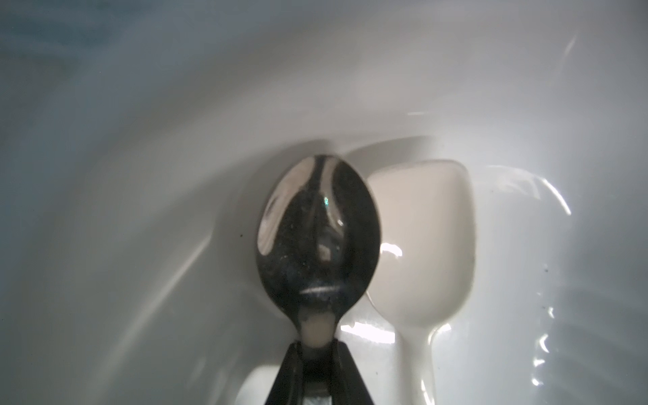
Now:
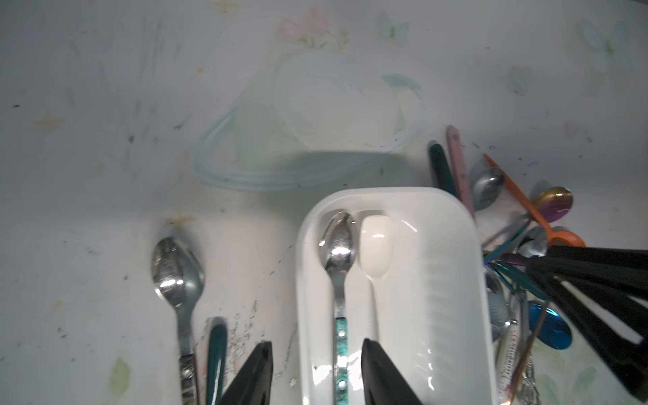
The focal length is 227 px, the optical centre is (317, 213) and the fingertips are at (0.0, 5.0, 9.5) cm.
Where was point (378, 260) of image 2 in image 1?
[419, 284]
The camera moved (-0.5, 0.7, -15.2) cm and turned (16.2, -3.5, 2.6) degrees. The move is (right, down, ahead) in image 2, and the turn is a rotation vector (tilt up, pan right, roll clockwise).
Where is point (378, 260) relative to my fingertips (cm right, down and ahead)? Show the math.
Same point in image 1: (419, 284)
Lens distortion: small
Without the rotation = (419, 284) rotated by (-16.2, 3.5, -2.6) degrees = (458, 361)
Shift in y = 361 - 260 = 101 px
Pixels from centre = 361 - 213 = 148 px
Depth = (focal length * move down - pixels from centre * move ahead) / shift = (227 * 0.7 - 148 * (-15.2)) / 101 = (158.9 - (-2249.6)) / 101 = 2408.5 / 101 = 23.8 cm
Right of the camera ≈ 6.4 cm
Down from the camera ≈ 4.5 cm
From the fingertips = (right, down, depth) - fingertips = (6.4, 4.5, 23.8) - (0.0, 5.0, 9.5) = (6.4, -0.5, 14.3) cm
Between the fingers? no
